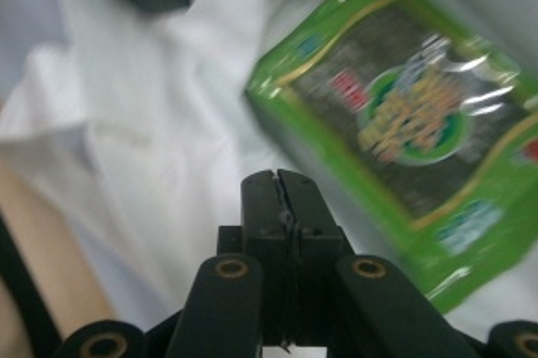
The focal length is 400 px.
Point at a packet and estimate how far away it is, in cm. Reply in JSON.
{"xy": [397, 105], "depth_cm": 18.8}
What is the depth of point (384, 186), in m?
0.17
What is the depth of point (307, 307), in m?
0.08
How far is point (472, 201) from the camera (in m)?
0.17
